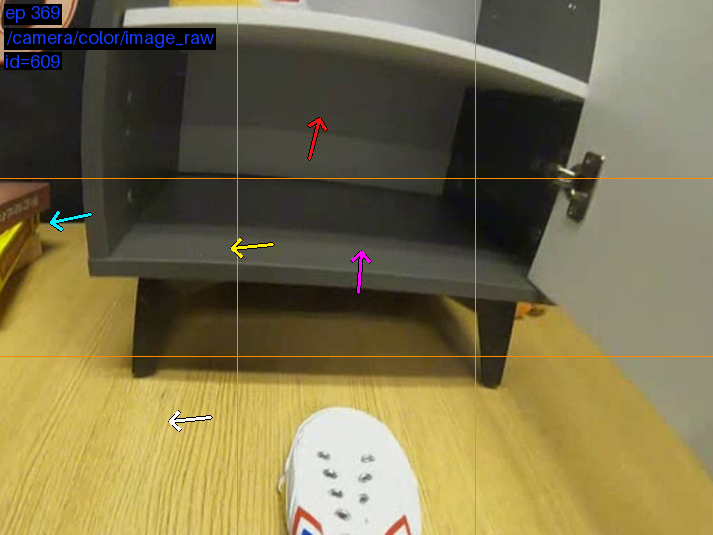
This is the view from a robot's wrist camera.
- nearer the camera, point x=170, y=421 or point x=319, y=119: point x=170, y=421
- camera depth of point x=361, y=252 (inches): 13.8
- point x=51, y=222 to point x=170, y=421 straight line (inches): 23.1
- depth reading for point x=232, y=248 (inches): 12.6
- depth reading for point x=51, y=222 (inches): 26.6
